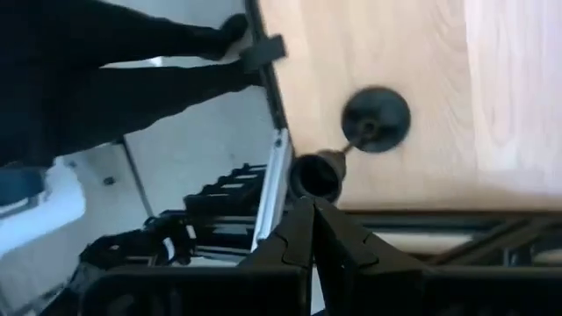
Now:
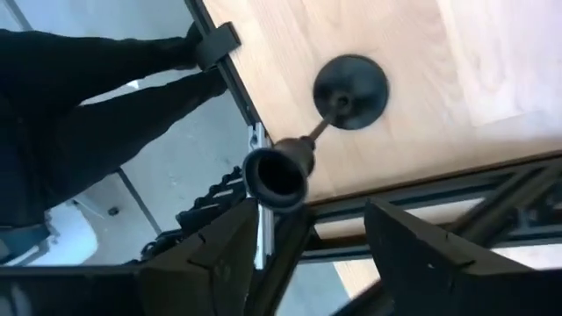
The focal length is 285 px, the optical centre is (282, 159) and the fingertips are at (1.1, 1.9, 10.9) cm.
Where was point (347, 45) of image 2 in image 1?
[381, 79]
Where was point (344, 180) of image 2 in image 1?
[354, 196]
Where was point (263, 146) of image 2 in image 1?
[287, 150]
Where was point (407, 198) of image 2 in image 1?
[409, 224]
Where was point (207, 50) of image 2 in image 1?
[254, 55]
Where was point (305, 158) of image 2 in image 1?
[341, 170]
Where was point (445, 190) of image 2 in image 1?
[444, 223]
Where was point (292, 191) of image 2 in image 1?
[324, 195]
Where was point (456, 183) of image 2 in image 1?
[454, 219]
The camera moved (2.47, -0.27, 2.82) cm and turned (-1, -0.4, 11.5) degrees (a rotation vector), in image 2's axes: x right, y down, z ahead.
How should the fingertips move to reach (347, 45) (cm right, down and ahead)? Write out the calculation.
Same point in image 1: (381, 79)
Lens distortion: small
Without the rotation = (381, 79) rotated by (1, 0.4, -11.5) degrees = (365, 55)
Shift in x = 365 - 347 = 18 px
Pixels from centre = 365 - 282 = 83 px
Depth = (focal length * move right - pixels from centre * move ahead) / shift = (285 * 2.47 - 83 * 2.82) / 18 = (703.95 - 234.06) / 18 = 469.89 / 18 = 26.1 cm
Right of the camera ≈ 5.9 cm
Down from the camera ≈ -10.6 cm
From the fingertips = (right, down, depth) - fingertips = (5.9, -10.6, 26.1) - (1.1, 1.9, 10.9) = (4.8, -12.5, 15.2) cm
Is that point where the fingertips would close? no
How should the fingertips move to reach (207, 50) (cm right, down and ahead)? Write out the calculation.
Same point in image 1: (254, 55)
Lens distortion: small
Without the rotation = (254, 55) rotated by (1, 0.4, -11.5) degrees = (235, 57)
Shift in x = 235 - 207 = 28 px
Pixels from centre = 235 - 282 = -47 px
Depth = (focal length * move right - pixels from centre * move ahead) / shift = (285 * 2.47 - (-47) * 2.82) / 28 = (703.95 - (-132.54)) / 28 = 836.49 / 28 = 29.9 cm
Right of the camera ≈ -7.9 cm
Down from the camera ≈ -11.6 cm
From the fingertips = (right, down, depth) - fingertips = (-7.9, -11.6, 29.9) - (1.1, 1.9, 10.9) = (-9.0, -13.5, 19.0) cm
Is that point where the fingertips would close? no
